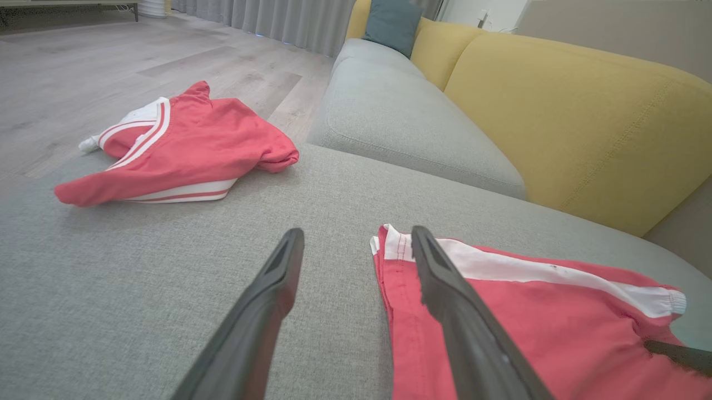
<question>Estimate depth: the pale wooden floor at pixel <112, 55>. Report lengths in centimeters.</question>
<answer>145.5 cm or so.</answer>
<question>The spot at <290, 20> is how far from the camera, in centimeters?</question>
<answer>It's about 313.6 cm away.</answer>
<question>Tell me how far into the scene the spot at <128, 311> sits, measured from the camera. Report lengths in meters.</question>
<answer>The depth is 0.165 m.</answer>
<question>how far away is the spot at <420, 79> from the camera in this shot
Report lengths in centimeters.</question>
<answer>About 133.3 cm from the camera.</answer>
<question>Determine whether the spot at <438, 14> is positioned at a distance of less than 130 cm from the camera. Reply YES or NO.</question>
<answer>NO</answer>
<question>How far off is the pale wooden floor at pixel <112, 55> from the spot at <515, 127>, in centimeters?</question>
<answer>They're about 206.6 cm apart.</answer>
